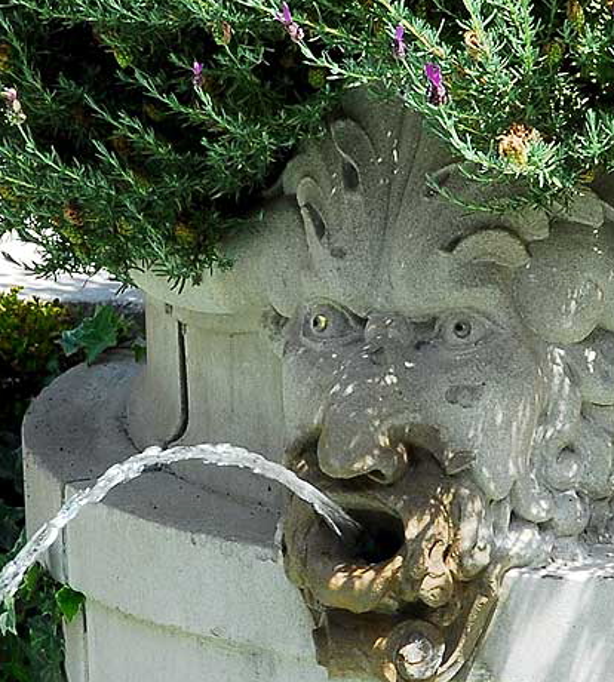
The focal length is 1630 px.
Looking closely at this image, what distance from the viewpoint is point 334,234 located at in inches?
105

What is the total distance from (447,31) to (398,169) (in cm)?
34

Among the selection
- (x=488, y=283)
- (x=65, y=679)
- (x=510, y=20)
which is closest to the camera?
(x=510, y=20)

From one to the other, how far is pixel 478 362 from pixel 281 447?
1.63ft

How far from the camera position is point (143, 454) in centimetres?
293

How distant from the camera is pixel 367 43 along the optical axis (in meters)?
2.25

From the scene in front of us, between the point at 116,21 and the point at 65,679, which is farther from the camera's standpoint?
the point at 65,679

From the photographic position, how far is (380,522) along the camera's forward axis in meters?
2.64

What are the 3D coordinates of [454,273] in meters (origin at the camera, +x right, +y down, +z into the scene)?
(0.23, -0.11, 2.56)

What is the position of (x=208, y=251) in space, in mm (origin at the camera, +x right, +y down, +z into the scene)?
(-167, -152, 2751)

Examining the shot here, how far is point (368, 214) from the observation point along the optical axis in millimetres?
2639

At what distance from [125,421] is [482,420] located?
111 cm

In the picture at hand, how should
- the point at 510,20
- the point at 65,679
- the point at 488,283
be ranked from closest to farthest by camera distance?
the point at 510,20, the point at 488,283, the point at 65,679

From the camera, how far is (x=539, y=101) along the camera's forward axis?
2.26 meters

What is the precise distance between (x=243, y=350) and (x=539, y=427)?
611mm

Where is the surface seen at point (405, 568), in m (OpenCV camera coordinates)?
(0.15, 0.35, 2.50)

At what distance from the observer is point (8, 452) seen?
158 inches

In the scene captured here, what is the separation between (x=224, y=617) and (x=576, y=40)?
1144mm

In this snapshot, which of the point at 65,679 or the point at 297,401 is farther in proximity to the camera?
the point at 65,679

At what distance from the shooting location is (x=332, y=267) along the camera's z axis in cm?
265

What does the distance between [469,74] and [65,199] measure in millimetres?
744

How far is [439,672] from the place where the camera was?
2.56 meters

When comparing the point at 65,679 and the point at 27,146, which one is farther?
the point at 65,679
